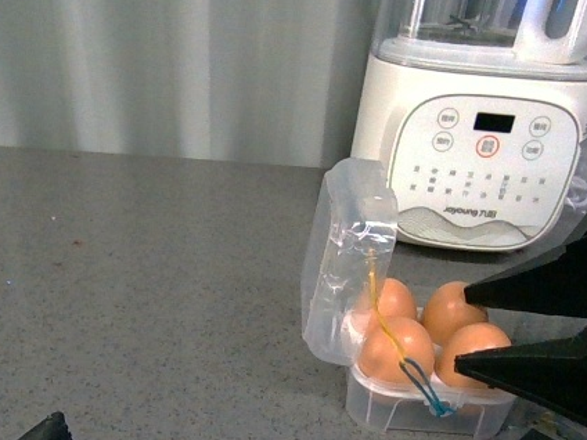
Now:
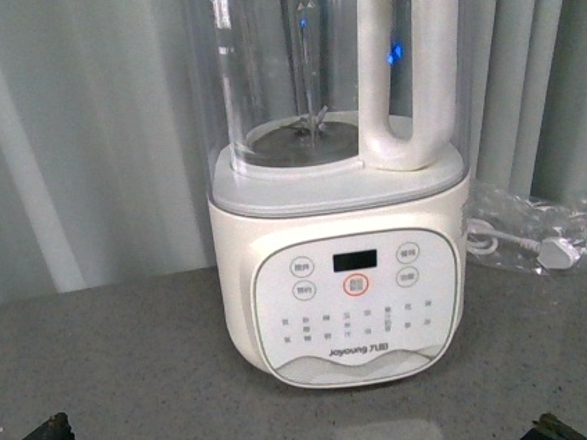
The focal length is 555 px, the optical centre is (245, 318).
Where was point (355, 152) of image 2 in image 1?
[510, 45]
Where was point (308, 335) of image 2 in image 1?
[432, 186]
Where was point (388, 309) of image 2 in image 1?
[507, 177]
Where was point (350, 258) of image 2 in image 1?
[491, 119]
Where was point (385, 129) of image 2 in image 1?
[542, 28]
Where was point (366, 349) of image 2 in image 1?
[476, 212]
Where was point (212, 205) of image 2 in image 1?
[375, 60]
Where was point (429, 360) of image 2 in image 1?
[526, 239]
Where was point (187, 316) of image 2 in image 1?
[301, 191]
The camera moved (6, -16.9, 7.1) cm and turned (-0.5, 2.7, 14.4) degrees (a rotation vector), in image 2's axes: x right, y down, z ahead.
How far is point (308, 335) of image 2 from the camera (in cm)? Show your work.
Match in image 1: (432, 186)
Lens distortion: small
With the camera's turn undone = (432, 186) rotated by (0.5, -2.7, -14.4) degrees = (365, 144)
Disparity in y = 144 - 335 = -191 px
Pixels from centre = 144 - 318 = -174 px
Depth = (focal length * move down - pixels from centre * move ahead) / disparity = (555 * (-16.9) - (-174) * 7.1) / (-191) = (-9379.5 - (-1235.4)) / (-191) = -8144.1 / (-191) = 42.6 cm
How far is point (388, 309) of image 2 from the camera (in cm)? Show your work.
Match in image 1: (507, 177)
Lens distortion: small
With the camera's turn undone = (507, 177) rotated by (0.5, -2.7, -14.4) degrees = (434, 118)
Disparity in y = 118 - 309 = -191 px
Pixels from centre = 118 - 318 = -200 px
Depth = (focal length * move down - pixels from centre * move ahead) / disparity = (555 * (-16.9) - (-200) * 7.1) / (-191) = (-9379.5 - (-1420)) / (-191) = -7959.5 / (-191) = 41.7 cm
